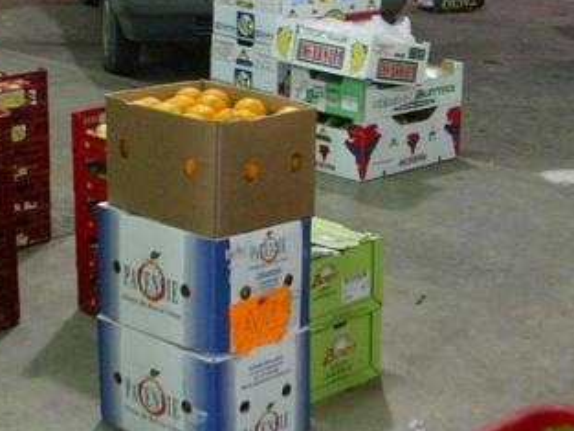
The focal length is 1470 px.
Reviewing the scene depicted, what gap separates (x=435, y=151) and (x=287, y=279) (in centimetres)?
339

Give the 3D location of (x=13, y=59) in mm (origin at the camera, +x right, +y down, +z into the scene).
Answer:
(-1887, -1084, 10253)

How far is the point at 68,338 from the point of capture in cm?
535

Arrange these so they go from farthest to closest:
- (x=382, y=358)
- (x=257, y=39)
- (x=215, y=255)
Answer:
(x=257, y=39) → (x=382, y=358) → (x=215, y=255)

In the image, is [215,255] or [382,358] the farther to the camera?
[382,358]

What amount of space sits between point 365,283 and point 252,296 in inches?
28.4

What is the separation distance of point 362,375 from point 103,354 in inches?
35.3

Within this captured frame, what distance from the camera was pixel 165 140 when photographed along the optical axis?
13.6 ft

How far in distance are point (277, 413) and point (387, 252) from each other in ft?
6.35

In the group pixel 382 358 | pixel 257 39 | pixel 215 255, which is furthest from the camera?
pixel 257 39

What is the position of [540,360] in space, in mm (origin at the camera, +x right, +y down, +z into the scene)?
(894, 509, 5179)

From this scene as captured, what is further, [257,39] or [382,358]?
[257,39]

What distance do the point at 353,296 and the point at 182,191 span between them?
90 centimetres

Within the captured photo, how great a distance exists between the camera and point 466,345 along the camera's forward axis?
17.4 ft

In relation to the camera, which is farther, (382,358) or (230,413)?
(382,358)

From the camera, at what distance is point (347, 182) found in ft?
24.1

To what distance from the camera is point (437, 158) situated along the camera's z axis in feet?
25.0

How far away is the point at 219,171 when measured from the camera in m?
4.04

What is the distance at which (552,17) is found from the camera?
477 inches

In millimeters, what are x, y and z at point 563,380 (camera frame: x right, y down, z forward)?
(948, 562, 5018)

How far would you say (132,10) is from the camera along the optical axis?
8.93 metres

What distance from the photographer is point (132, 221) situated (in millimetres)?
4296

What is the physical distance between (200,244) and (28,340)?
1.45m
